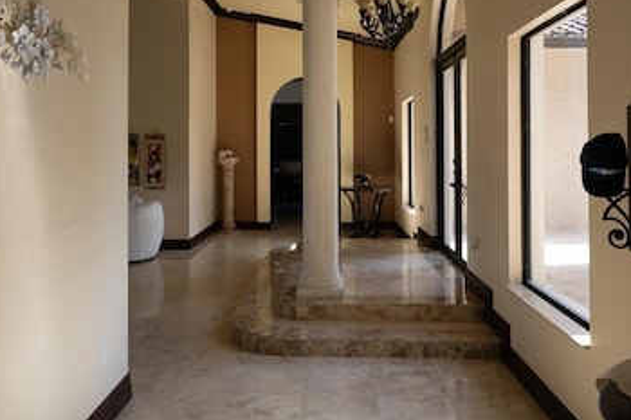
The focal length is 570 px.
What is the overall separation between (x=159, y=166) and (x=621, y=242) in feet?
23.0

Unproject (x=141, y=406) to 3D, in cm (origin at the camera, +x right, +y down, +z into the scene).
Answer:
(-104, 115, 354)

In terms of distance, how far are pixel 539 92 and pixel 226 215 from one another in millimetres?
7154

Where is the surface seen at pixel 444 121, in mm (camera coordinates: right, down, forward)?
(1568, -1090, 6885)

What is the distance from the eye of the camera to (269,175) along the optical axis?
10.3 metres

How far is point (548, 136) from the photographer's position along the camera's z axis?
708cm

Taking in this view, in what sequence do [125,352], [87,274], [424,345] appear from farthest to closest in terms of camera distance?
1. [424,345]
2. [125,352]
3. [87,274]

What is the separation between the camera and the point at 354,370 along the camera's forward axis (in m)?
4.06

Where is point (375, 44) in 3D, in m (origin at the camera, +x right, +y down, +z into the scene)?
(1.09, -3.02, 10.06)

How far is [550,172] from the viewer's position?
6925mm

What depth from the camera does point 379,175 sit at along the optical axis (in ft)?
34.2

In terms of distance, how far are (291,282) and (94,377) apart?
2.41 metres

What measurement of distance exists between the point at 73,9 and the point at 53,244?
3.67 feet

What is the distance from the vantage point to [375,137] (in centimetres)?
1037

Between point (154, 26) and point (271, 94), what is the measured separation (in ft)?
8.39

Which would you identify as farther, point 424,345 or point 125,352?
point 424,345

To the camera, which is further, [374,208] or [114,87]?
[374,208]

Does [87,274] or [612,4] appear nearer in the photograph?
[612,4]

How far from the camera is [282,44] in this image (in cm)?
989

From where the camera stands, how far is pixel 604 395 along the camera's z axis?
1800mm

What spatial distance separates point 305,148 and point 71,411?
2.66 meters

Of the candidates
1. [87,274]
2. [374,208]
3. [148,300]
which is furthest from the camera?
[374,208]

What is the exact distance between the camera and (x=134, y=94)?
833cm
